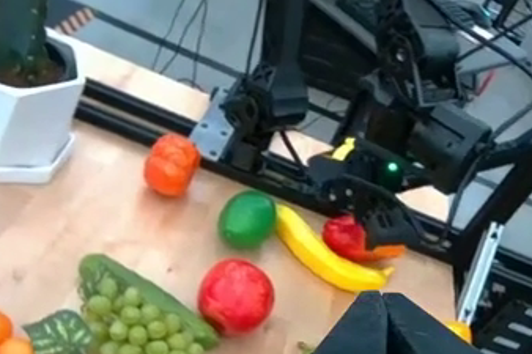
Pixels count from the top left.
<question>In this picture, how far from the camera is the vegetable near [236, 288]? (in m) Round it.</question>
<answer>That's 0.53 metres.</answer>
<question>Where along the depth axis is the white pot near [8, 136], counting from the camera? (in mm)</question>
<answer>Depth: 533 millimetres.</answer>
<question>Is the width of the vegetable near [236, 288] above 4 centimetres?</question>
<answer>yes</answer>
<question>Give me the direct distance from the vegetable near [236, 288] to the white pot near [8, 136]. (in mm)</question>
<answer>About 291 millimetres apart.</answer>
